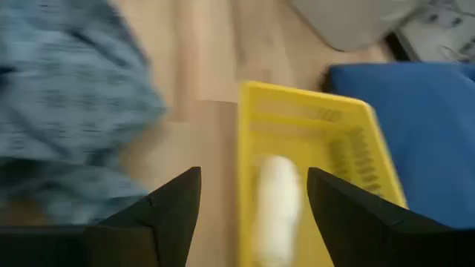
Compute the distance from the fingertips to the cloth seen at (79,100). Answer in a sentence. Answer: That's about 0.096 m.
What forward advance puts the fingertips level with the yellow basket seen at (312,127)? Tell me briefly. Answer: Still 0.108 m.
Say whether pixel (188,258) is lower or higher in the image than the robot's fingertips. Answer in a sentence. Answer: Pixel (188,258) is lower in the image.
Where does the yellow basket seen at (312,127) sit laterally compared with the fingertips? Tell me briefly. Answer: About 0.059 m to the right, I think.
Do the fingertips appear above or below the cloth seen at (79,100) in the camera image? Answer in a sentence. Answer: The fingertips appear below the cloth seen at (79,100) in the camera image.
